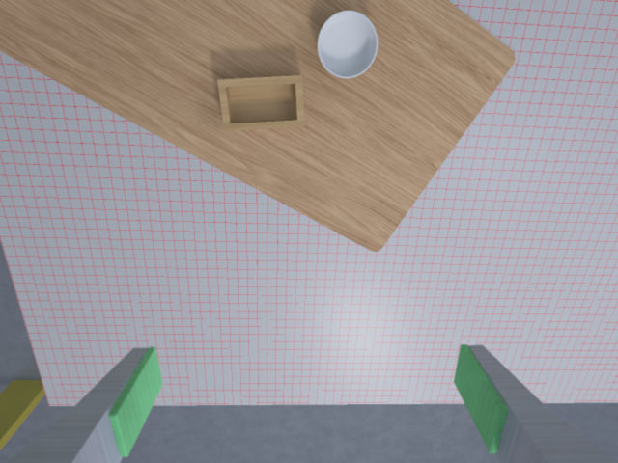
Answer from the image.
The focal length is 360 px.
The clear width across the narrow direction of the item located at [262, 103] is 40 millimetres.
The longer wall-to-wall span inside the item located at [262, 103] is 78 millimetres.
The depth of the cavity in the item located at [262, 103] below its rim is 21 millimetres.
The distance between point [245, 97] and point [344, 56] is 125 millimetres.
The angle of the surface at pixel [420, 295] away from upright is 90 degrees.
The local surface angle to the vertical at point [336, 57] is 90 degrees.
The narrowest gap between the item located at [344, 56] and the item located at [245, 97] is 26 millimetres.
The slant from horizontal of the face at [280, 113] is 0 degrees.
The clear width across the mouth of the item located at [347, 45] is 64 millimetres.
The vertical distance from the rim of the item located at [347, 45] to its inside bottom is 20 millimetres.
